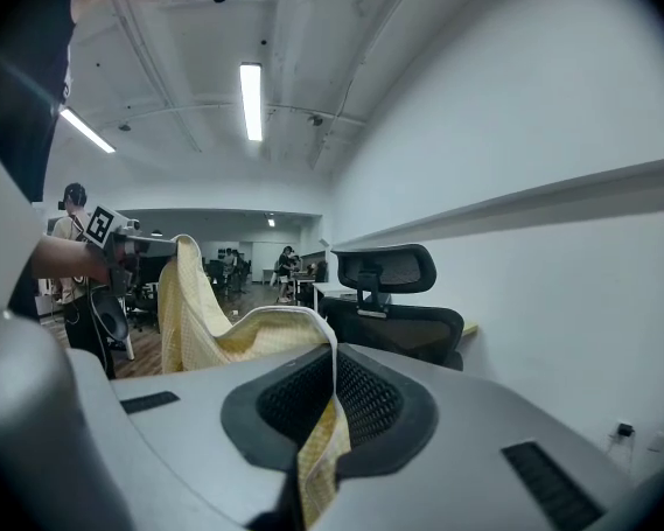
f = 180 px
Operator: Guess how far the spot at (339, 216) is from the lens.
Robot: 10.7 feet
Operator: How far from the camera would you say the spot at (476, 334) is?
Robot: 3.1 feet
Operator: the depth at the spot at (235, 159)?
Robot: 10.2 feet
Operator: Along the viewing direction, how far away is the spot at (313, 191)?
Robot: 12.0 feet
Operator: Is the spot at (245, 153) less than 8.3 feet away from where the picture was taken? True or false?
Robot: false
